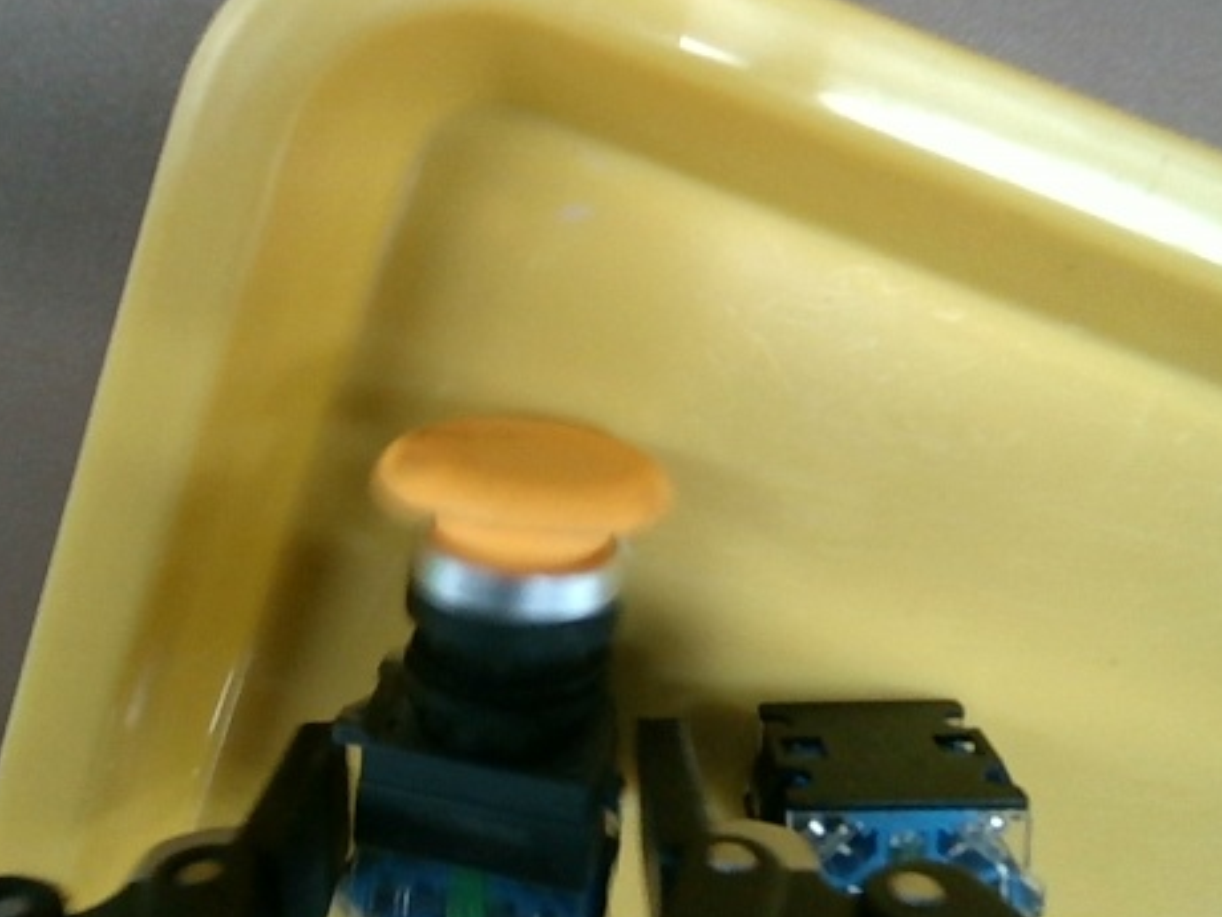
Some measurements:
(1) Imagine someone sliding the yellow tray at (x=1010, y=384) over to the orange-topped button at (x=519, y=495). Right or left, in the image?
Solution: left
(2) Is the orange-topped button at (x=519, y=495) less broad than 20 mm? Reply YES or NO.
Solution: NO
